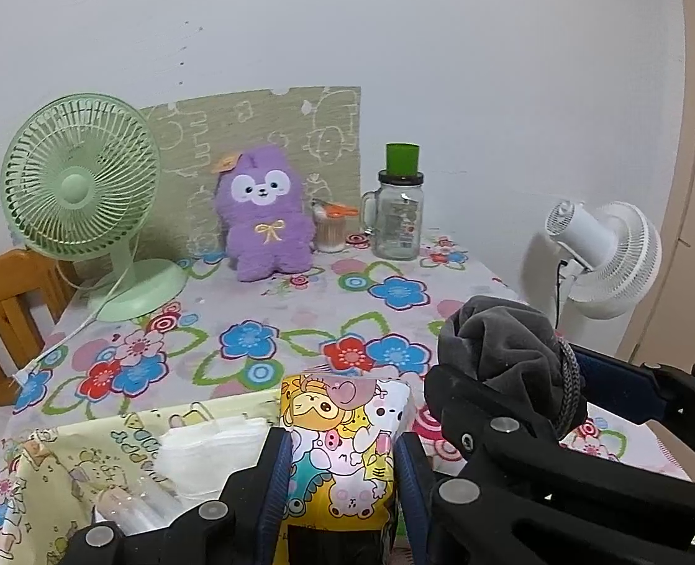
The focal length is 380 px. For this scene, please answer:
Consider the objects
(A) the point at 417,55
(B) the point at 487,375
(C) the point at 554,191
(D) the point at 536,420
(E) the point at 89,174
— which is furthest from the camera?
(C) the point at 554,191

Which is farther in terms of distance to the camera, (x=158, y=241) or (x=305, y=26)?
(x=158, y=241)

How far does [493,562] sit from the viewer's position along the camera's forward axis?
0.137ft

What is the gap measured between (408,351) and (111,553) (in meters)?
0.39

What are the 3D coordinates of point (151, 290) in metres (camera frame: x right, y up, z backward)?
(-0.289, -0.004, -0.514)

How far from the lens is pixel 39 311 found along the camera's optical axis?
0.59 metres

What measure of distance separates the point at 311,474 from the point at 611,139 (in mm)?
1105

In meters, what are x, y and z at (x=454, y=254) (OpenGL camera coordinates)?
(0.189, 0.053, -0.659)

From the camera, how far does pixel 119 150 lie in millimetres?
374

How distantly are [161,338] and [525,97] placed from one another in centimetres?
83.0

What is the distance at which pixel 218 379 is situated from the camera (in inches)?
15.02

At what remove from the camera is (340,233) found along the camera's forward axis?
0.65 m

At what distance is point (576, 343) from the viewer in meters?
1.15

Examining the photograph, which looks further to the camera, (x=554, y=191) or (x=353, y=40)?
(x=554, y=191)

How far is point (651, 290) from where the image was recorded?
40.41 inches

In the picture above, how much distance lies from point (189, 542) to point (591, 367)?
0.452 feet

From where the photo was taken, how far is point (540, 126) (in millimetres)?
745

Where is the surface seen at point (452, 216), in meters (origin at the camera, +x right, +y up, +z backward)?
(0.224, 0.145, -0.796)

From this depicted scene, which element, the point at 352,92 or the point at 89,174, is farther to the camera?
the point at 352,92

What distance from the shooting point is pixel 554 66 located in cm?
67.9

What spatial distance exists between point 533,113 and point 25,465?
981mm

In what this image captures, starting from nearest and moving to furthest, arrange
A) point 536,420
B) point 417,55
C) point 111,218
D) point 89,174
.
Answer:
point 536,420 < point 89,174 < point 111,218 < point 417,55

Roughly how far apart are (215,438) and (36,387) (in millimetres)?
354
